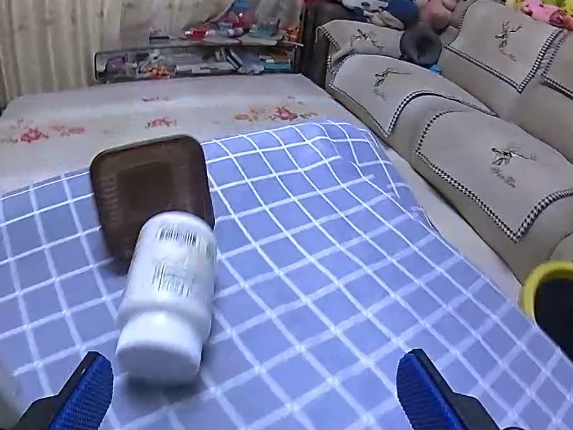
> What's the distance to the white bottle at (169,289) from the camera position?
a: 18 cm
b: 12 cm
a: 18 cm
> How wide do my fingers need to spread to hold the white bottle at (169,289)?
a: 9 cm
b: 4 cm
b: 4 cm
